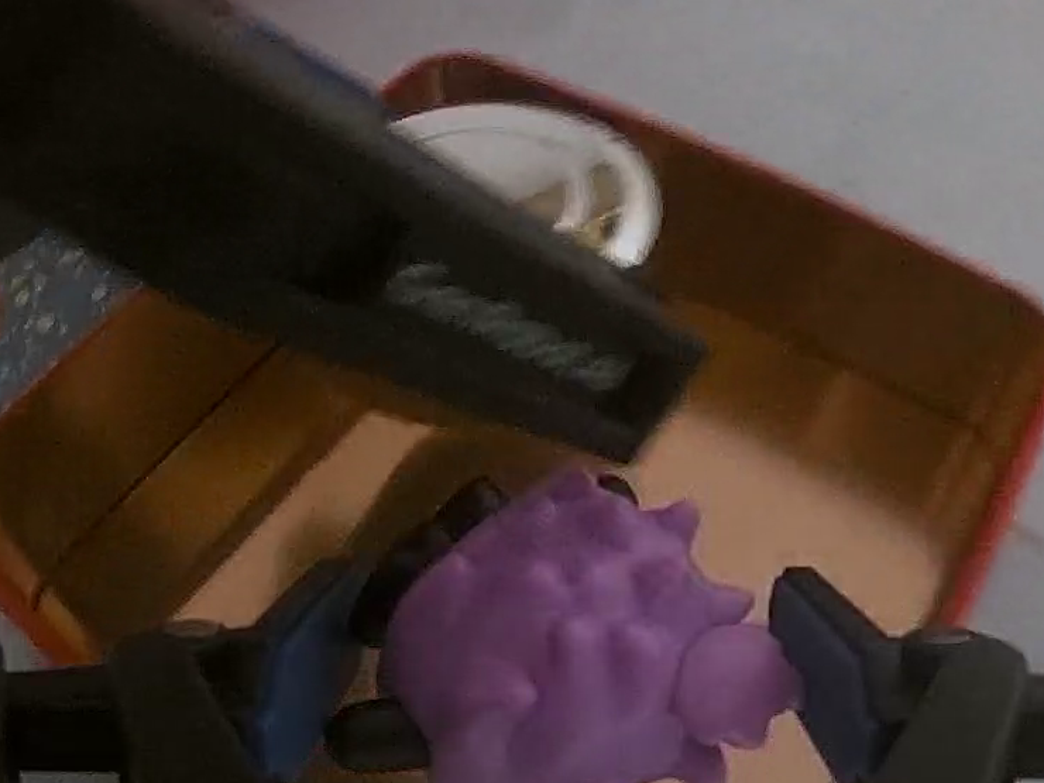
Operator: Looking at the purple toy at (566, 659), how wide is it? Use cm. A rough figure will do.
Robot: 4
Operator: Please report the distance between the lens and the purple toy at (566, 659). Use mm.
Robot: 112
